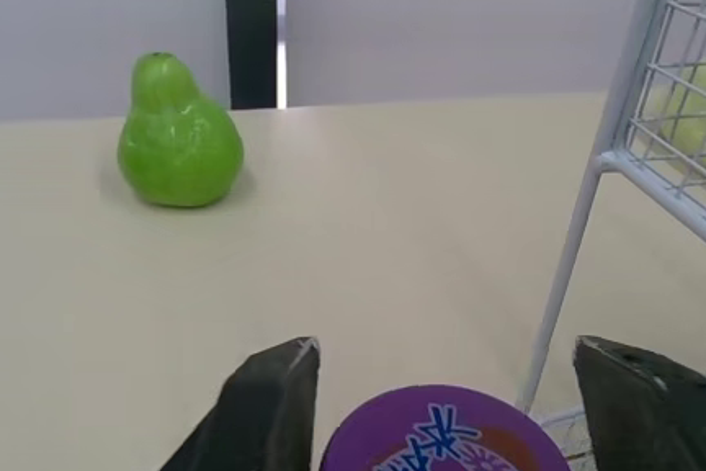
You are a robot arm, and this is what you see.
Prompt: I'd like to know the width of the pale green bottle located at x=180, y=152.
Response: The pale green bottle located at x=180, y=152 measures 68 millimeters across.

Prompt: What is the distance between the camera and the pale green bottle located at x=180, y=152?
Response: Seen from the camera, the pale green bottle located at x=180, y=152 lies at a depth of 373 millimeters.

